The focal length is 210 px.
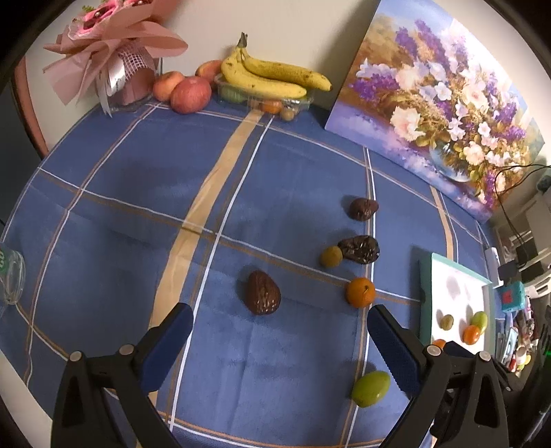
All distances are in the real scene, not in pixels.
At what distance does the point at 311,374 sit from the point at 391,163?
1.391 feet

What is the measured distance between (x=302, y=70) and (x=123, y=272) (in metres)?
0.425

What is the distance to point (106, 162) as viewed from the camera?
23.3 centimetres

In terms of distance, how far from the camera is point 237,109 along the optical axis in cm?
34.2

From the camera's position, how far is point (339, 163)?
0.334 meters

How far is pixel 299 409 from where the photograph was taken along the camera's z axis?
6.81 inches

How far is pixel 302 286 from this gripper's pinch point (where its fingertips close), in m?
0.107

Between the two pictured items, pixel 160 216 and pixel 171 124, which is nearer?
pixel 160 216

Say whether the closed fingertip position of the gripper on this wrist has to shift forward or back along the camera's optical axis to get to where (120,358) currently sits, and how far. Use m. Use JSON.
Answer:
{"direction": "back", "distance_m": 0.077}

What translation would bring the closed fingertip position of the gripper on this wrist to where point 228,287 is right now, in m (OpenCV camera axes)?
(-0.052, 0.013, 0.082)

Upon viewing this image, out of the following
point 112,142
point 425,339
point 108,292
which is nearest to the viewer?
point 108,292

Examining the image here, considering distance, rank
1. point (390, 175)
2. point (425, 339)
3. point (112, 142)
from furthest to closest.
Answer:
point (390, 175)
point (112, 142)
point (425, 339)

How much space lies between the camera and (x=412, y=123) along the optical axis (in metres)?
0.315

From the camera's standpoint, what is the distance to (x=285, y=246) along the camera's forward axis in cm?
24.7

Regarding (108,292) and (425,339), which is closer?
(108,292)

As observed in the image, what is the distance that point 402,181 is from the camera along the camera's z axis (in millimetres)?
369

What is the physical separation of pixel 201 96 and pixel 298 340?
1.316ft

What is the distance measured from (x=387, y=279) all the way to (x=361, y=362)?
119 mm

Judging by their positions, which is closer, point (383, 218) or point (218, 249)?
point (218, 249)

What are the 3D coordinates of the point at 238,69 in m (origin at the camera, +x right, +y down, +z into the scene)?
(-0.074, -0.320, 0.288)

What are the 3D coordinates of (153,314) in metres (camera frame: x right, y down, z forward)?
(-0.128, 0.074, 0.180)

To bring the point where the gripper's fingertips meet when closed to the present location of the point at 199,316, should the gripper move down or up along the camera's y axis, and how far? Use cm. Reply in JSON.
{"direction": "down", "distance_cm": 4.0}

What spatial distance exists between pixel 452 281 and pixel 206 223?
1.417 ft

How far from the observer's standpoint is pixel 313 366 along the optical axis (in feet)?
0.648

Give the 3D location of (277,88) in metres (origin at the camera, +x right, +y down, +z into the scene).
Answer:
(-0.002, -0.273, 0.303)

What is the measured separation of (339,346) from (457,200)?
514 mm

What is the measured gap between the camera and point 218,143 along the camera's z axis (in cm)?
29.0
